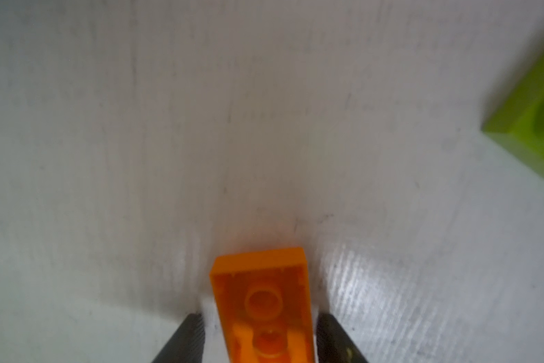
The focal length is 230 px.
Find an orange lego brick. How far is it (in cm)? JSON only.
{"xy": [260, 288], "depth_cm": 7.6}
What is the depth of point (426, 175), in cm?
7.6
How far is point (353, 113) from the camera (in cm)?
7.2
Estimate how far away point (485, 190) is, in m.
0.08
